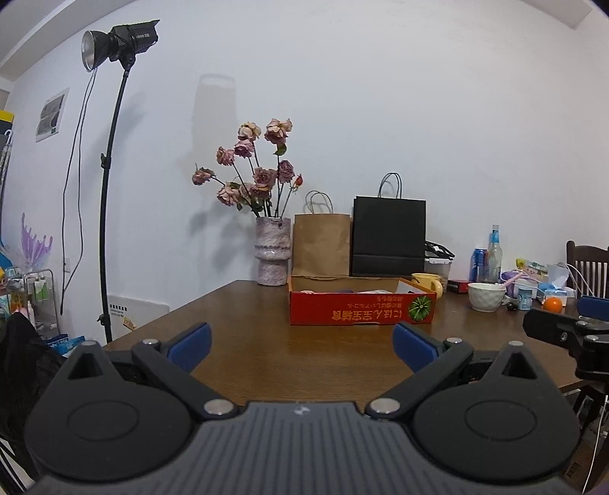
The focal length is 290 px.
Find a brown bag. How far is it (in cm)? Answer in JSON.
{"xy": [322, 236], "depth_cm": 100.4}
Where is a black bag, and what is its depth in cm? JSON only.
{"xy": [388, 232], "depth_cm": 92.9}
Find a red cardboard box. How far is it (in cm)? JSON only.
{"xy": [411, 303], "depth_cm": 57.6}
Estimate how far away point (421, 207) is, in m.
0.91
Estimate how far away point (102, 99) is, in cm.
115.3
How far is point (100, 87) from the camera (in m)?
1.15
